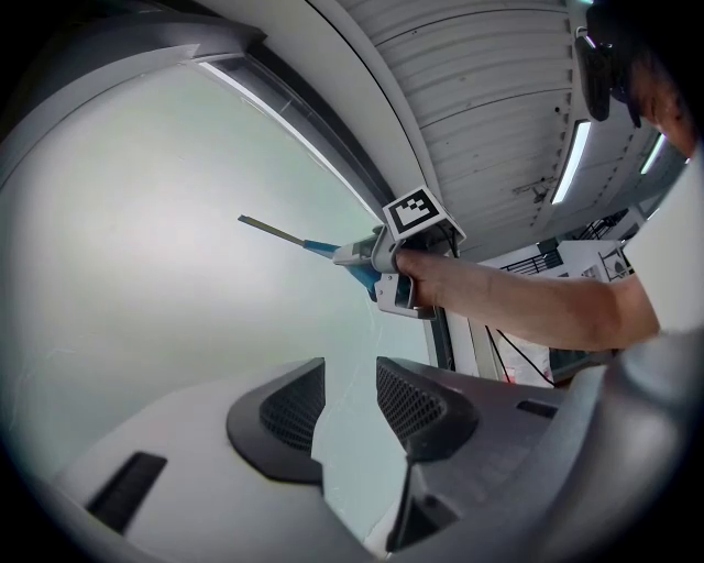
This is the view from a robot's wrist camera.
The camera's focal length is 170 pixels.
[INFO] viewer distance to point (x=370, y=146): 0.953m
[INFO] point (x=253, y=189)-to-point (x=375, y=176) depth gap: 0.871m
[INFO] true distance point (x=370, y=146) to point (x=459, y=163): 1.044m
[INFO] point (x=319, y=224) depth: 0.414m
